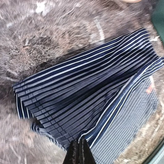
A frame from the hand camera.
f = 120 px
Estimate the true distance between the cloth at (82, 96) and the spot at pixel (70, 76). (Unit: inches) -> 1.3
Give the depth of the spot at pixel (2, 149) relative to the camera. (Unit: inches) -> 5.2
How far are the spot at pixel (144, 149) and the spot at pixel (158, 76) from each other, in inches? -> 8.5
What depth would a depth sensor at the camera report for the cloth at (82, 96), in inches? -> 6.7
